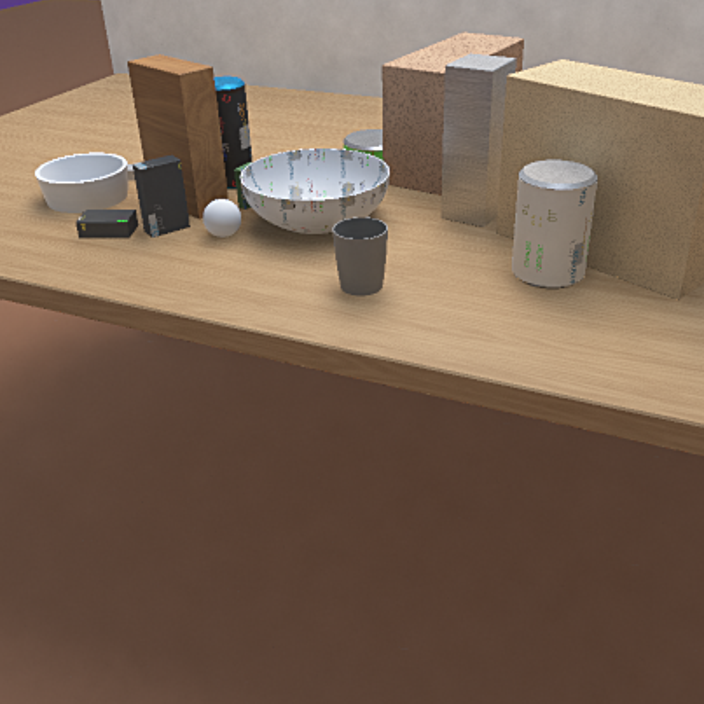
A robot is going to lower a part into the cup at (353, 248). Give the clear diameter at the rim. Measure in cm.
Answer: 5.1 cm
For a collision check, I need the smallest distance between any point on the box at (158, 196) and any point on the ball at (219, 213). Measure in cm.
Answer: 2.9 cm
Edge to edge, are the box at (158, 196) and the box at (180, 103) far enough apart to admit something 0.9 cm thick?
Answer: yes
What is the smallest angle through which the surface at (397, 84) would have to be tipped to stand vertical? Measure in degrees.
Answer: 0°
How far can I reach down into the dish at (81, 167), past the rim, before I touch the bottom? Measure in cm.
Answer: 3.8 cm
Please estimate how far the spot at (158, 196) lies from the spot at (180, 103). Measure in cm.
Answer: 10.6 cm
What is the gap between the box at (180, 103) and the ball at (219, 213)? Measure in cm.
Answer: 3.9 cm
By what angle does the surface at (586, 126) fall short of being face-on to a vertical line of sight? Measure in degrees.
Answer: 90°
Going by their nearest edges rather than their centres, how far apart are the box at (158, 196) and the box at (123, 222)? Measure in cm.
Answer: 1.2 cm
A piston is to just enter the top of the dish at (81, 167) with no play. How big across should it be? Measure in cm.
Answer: 10.2 cm
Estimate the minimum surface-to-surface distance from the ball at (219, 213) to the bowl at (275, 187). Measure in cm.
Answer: 1.3 cm
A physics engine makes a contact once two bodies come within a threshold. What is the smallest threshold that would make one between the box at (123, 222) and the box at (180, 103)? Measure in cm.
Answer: 5.8 cm
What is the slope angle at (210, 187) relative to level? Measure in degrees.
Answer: 90°
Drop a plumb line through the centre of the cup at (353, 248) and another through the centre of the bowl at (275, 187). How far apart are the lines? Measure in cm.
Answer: 18.1 cm
